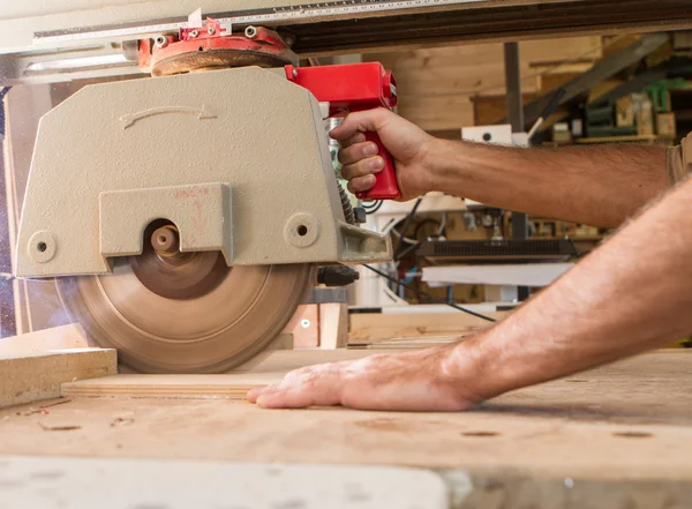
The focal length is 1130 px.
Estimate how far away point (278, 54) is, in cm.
145.2
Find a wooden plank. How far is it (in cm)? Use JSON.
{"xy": [207, 382], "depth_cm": 127.2}
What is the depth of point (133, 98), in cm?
140.6
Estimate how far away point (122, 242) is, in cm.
138.7
